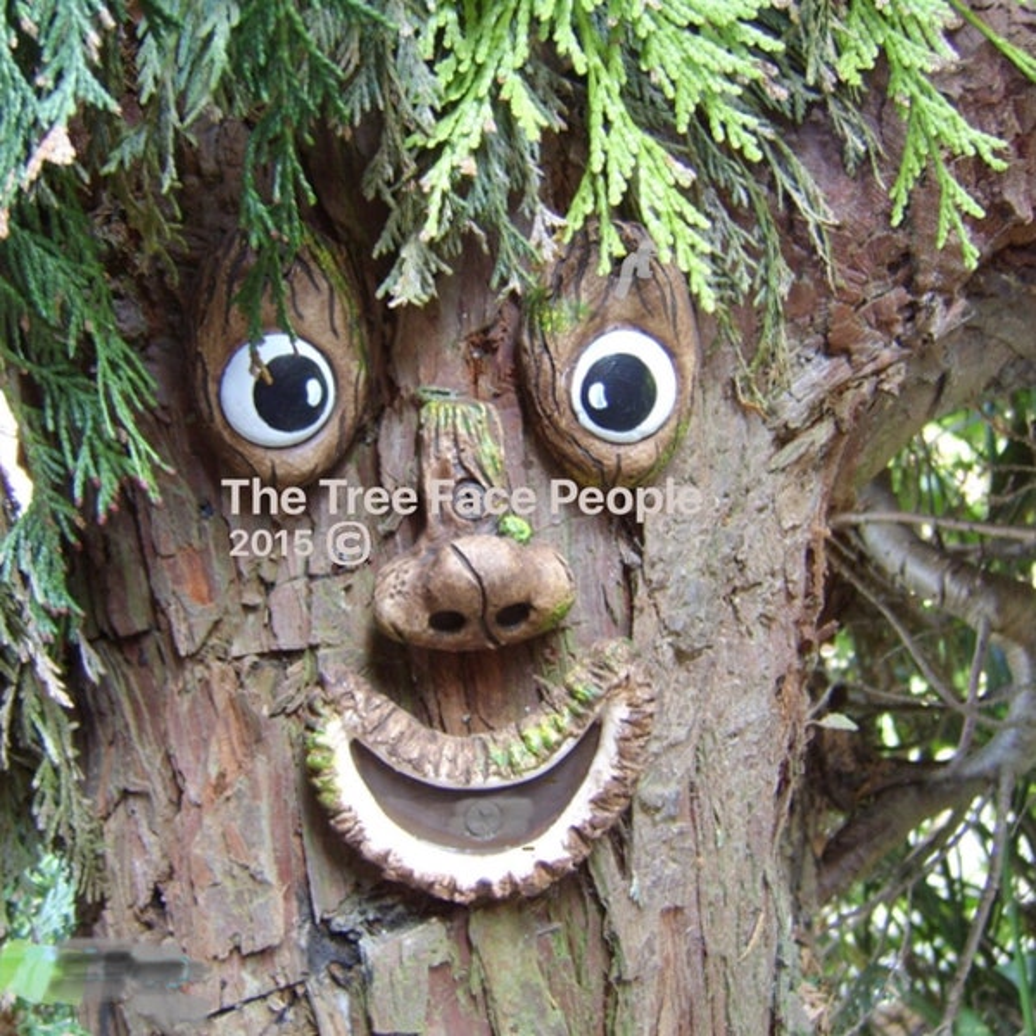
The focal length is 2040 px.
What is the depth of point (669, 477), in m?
1.119
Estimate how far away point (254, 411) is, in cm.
105.8
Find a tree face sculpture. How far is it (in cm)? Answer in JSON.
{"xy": [465, 549], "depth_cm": 102.9}
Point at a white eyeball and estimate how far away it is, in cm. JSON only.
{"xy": [277, 391], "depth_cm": 105.8}
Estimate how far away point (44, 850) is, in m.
1.121
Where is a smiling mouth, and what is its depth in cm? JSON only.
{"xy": [484, 781], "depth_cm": 107.1}
